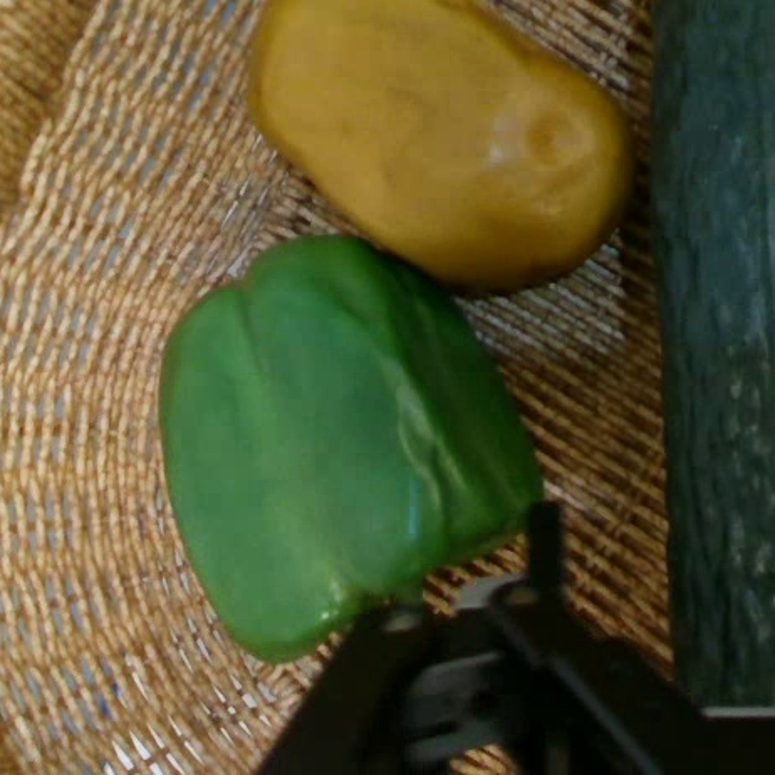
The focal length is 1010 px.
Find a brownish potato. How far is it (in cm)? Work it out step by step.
Pixel: (440, 121)
Endpoints: (268, 0), (597, 247)
Size in pixels = √((597 - 268)² + (247 - 0)²) = 411 px
Physical size ≈ 8.8 cm
Distance = focal length · physical size / size in pixels = 1010 · 8.8 / 411 = 21.6 cm
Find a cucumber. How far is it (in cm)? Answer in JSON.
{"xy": [755, 390], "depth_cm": 18.9}
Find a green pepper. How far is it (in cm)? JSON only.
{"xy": [327, 440], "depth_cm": 19.9}
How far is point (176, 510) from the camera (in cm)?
20.9
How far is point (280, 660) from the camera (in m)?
0.207
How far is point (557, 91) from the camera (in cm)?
20.8
